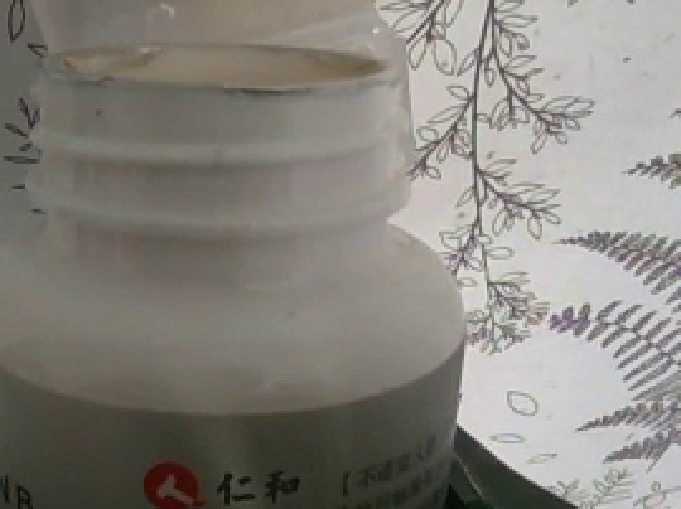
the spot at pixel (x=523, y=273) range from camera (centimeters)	19.0
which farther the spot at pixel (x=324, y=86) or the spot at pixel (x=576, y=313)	spot at pixel (x=576, y=313)
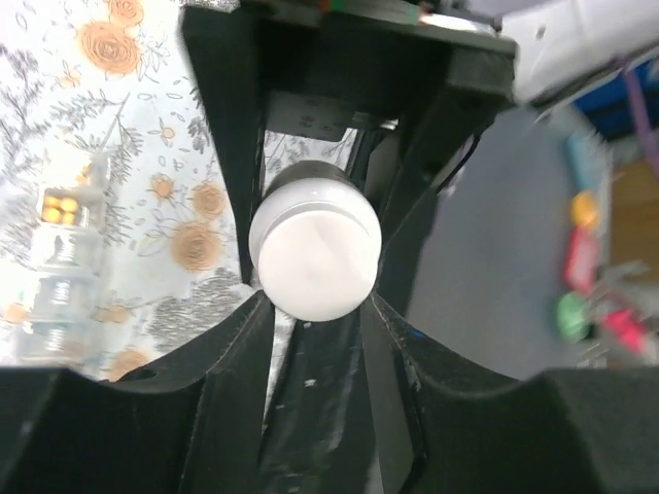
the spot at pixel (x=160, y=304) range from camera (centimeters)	30.8
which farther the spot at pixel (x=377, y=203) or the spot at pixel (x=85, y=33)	spot at pixel (x=85, y=33)
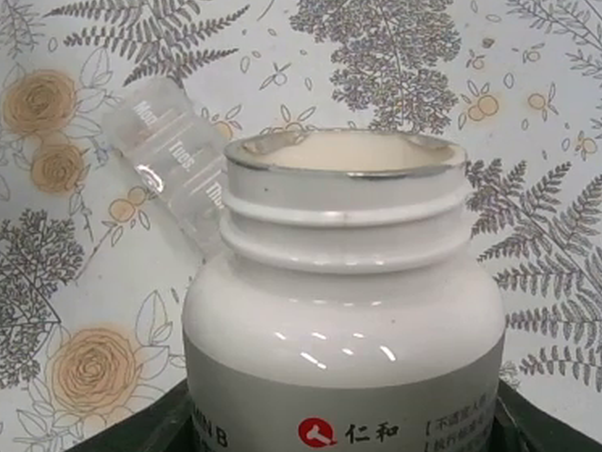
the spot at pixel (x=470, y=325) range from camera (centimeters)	8.3
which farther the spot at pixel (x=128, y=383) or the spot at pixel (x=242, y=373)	spot at pixel (x=128, y=383)
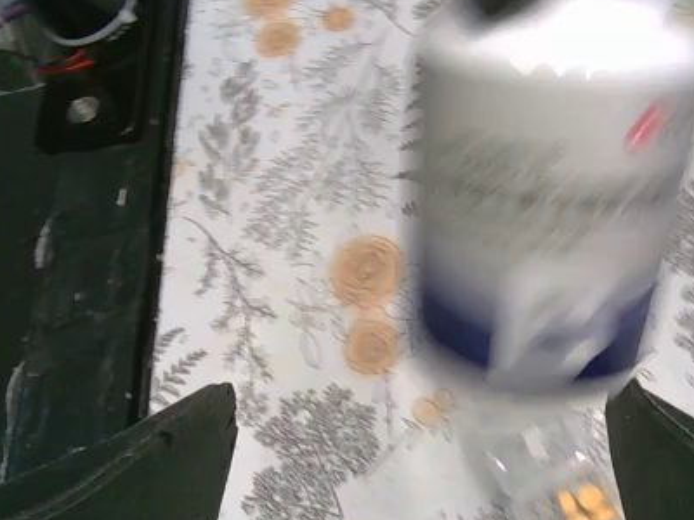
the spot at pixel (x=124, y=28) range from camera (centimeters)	46.7
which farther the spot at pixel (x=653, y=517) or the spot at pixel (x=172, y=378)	spot at pixel (x=172, y=378)
